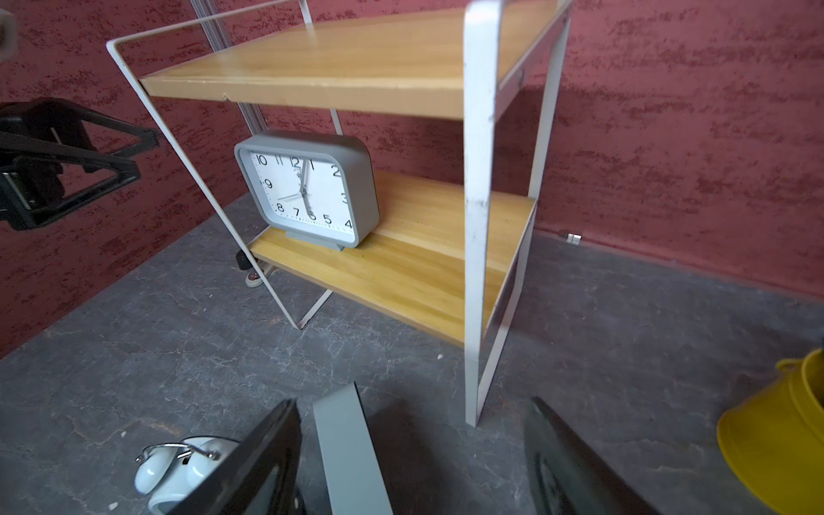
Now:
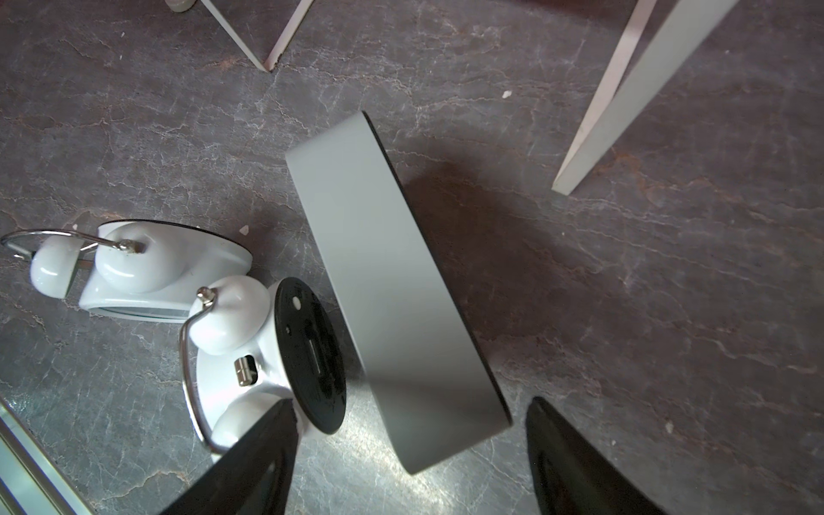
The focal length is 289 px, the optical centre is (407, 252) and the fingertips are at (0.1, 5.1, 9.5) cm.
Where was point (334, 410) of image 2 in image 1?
out of view
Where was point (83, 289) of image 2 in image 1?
[161, 485]
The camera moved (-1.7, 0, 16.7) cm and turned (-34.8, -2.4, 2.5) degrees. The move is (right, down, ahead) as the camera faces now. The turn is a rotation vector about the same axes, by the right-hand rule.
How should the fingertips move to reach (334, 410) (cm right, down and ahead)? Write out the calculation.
Same point in image 1: out of view, so can't triangulate
Estimated depth: about 16.5 cm
Right of the camera: about -4.1 cm
Down from the camera: about 8.4 cm
Offset = (right, down, depth) - fingertips = (-4.1, 8.4, 16.5) - (0.1, 5.1, 9.5) = (-4.2, 3.3, 7.0) cm
Between the fingers? no
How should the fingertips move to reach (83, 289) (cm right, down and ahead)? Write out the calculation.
Same point in image 1: (161, 485)
Lens distortion: small
With the camera's turn undone = (161, 485) rotated by (34.8, 2.4, -2.5) degrees = (237, 277)
Shift in x = 237 - 83 = 154 px
Pixels from centre = 237 - 407 = -170 px
Depth = (focal length * move right - pixels from centre * move ahead) / shift = (289 * (-1.7) - (-170) * 16.7) / 154 = (-491.3 - (-2839)) / 154 = 2347.7 / 154 = 15.2 cm
Right of the camera: about -17.1 cm
Down from the camera: about 1.8 cm
Offset = (right, down, depth) - fingertips = (-17.1, 1.8, 15.2) - (0.1, 5.1, 9.5) = (-17.2, -3.3, 5.7) cm
Between the fingers? no
